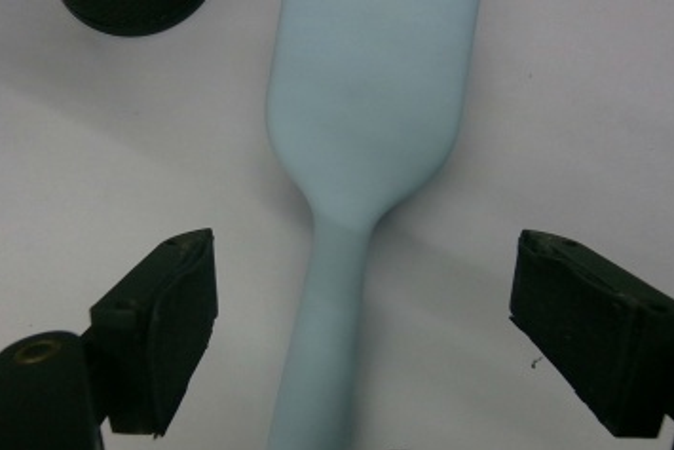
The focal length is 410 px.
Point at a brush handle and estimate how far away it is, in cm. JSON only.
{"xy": [312, 418], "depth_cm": 13.5}
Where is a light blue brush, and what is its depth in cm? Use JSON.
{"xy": [365, 92], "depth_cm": 13.6}
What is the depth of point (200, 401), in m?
0.167
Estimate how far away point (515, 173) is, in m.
0.171
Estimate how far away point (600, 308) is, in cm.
7.1
